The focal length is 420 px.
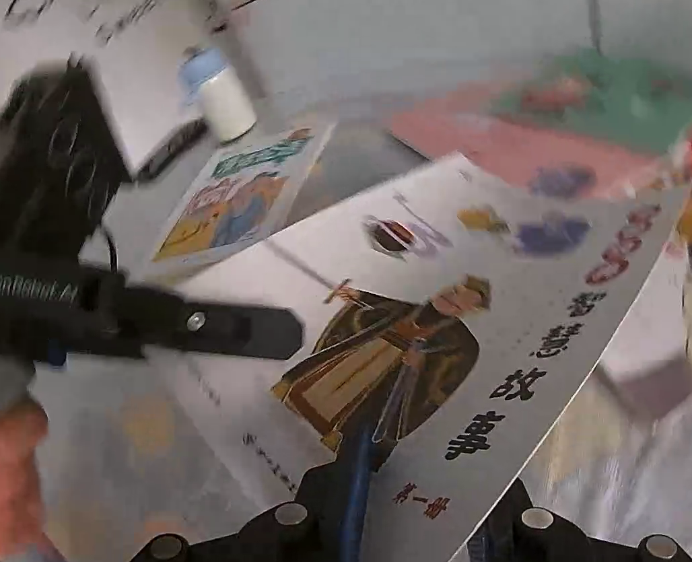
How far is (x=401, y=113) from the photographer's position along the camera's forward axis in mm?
412

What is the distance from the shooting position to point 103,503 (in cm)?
23.0

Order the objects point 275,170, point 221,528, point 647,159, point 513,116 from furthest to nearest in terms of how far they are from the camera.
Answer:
point 275,170, point 513,116, point 647,159, point 221,528

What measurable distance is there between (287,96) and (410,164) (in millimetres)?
356

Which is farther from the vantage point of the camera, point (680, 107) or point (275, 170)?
point (275, 170)

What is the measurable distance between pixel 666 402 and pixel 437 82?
1.386ft

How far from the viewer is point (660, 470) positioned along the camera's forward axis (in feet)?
0.41

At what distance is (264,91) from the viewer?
2.095 ft

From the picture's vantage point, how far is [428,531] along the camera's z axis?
0.276ft

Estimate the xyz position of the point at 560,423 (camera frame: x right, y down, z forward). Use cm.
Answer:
(9.5, 6.3, 16.0)

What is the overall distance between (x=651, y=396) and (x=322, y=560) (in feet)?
0.55

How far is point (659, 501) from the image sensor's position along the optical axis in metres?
0.12

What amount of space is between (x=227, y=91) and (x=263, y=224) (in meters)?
0.29

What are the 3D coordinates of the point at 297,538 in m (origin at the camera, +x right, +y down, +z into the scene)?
(-0.011, 0.048, 0.068)

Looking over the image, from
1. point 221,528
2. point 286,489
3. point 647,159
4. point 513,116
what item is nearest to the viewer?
point 286,489

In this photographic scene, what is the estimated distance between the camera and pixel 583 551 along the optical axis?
5.4 centimetres

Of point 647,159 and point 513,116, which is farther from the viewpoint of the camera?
point 513,116

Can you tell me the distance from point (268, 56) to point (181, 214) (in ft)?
1.02

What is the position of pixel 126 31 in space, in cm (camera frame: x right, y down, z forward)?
(-93.8, -103.7, 130.3)

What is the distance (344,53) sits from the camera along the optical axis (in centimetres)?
53.3

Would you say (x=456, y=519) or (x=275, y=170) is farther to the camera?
(x=275, y=170)

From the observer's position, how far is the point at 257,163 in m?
0.44

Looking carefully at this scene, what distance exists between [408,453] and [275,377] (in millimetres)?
61
